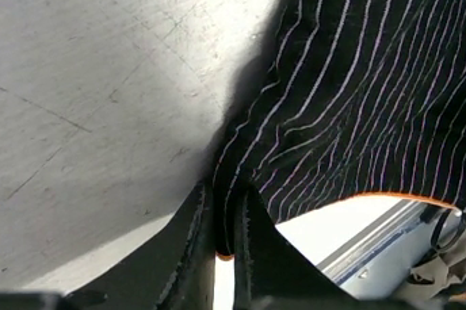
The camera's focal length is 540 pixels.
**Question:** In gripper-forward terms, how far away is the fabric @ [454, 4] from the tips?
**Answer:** Roughly 0.038 m.

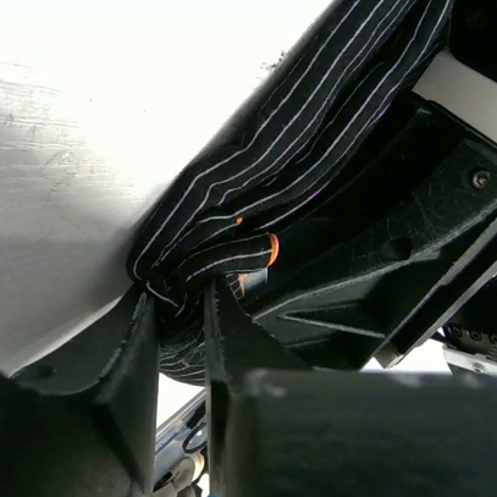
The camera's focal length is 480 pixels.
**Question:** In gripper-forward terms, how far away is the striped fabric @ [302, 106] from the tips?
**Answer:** Roughly 0.030 m.

